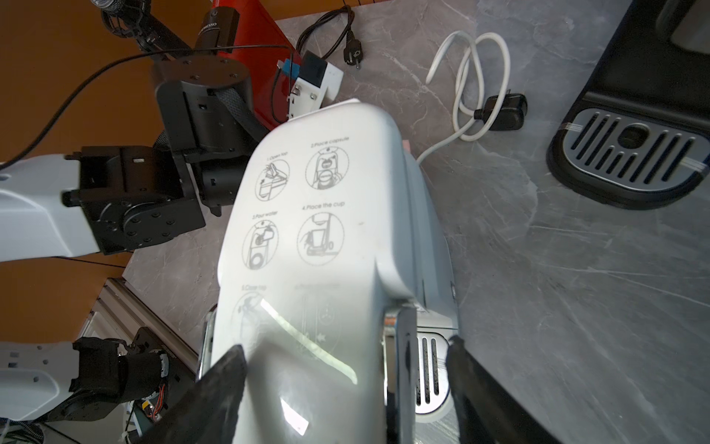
How much does the wrist need to advance for the fingertips to be even with the black plug at (514,110) (cm)? Tell me briefly.
=> 26.4 cm or so.
To point the jaws dead-on at the black plug at (514,110), how much should they move horizontally and vertically in the gripper's frame (cm)? Answer in a sentence.
=> That's 20.1 cm to the right and 6.1 cm up.
